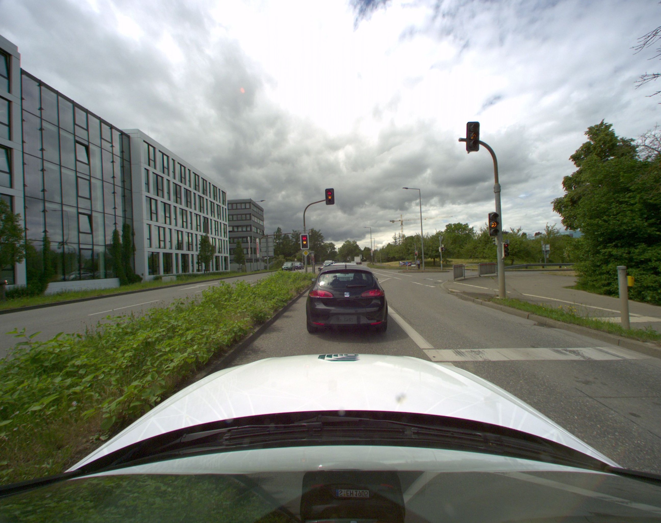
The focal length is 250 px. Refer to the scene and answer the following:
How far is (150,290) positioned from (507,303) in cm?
1794

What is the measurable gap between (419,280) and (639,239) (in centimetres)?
1067

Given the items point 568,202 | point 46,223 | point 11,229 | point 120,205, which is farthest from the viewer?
point 120,205

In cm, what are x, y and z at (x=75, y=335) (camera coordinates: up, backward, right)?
(-170, -565, -594)

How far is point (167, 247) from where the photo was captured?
3492 cm

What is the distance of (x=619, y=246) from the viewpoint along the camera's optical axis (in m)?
9.58

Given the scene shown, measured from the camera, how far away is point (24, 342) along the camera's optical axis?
519 centimetres

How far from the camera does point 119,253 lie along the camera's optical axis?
28227mm

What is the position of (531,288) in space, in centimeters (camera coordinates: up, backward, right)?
(-138, -1208, 959)

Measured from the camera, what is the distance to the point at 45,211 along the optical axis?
836 inches

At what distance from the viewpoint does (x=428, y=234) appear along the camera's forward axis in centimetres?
5411

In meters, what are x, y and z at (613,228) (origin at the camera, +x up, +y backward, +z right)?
(1.14, -9.19, 10.36)

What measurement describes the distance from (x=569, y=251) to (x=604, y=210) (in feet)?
10.2

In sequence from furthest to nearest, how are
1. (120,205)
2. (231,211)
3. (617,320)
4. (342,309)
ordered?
(231,211) → (120,205) → (617,320) → (342,309)

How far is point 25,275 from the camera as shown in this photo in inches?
738

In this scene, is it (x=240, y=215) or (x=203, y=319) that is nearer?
(x=203, y=319)

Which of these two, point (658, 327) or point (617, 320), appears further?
point (617, 320)

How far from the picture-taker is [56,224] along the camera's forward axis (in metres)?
26.5

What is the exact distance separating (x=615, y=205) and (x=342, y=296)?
11.9 m

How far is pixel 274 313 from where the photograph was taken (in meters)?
6.67

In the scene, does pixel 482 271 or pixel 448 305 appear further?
pixel 482 271

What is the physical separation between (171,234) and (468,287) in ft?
128

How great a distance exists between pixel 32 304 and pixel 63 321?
4518 millimetres
